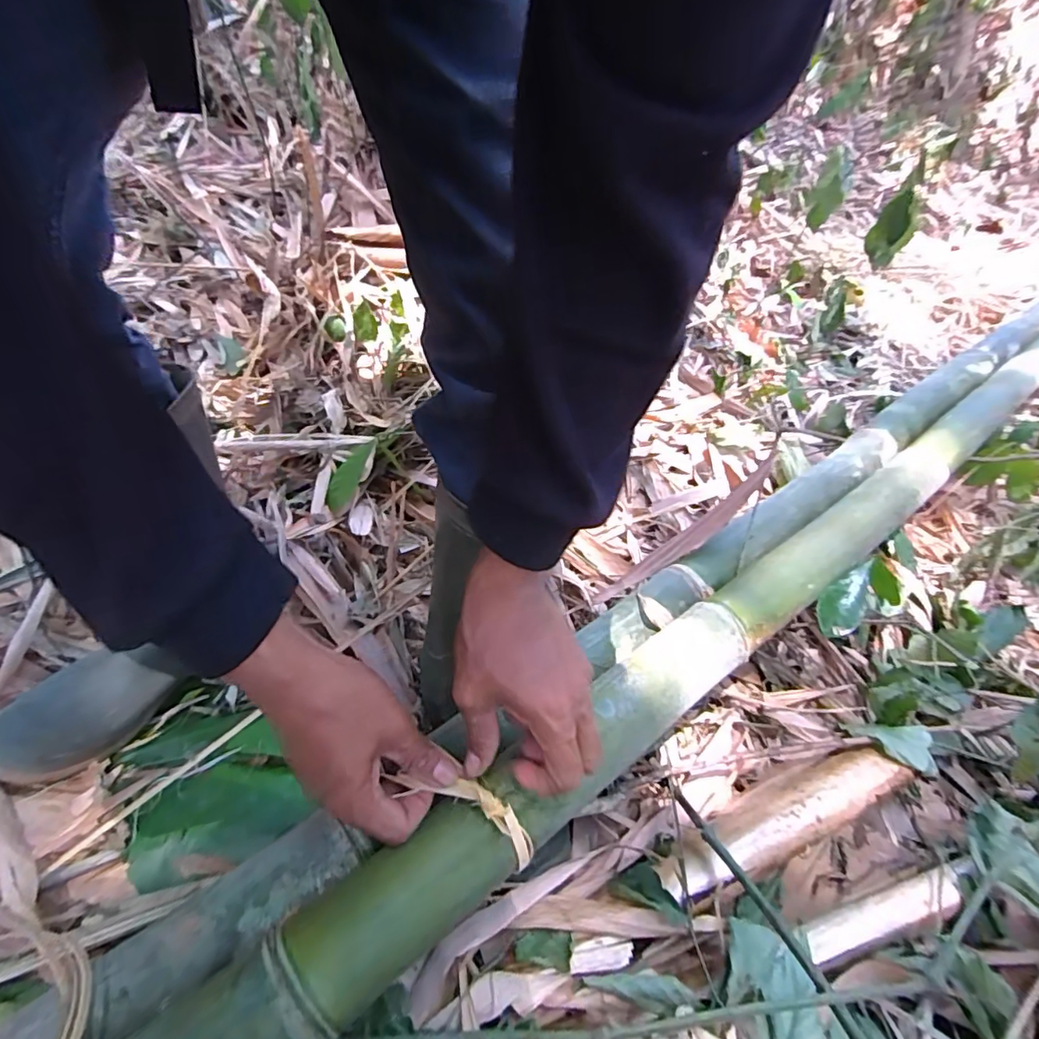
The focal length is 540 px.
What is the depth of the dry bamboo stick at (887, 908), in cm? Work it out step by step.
Edge pixels: (806, 938), (973, 866)
Actual span ≈ 13.7 cm
Span in the image = √((973 - 806)² + (938 - 866)²) = 182 px
Distance from the camera = focal length · actual span / span in the image = 540 · 13.7 / 182 = 40.6 cm
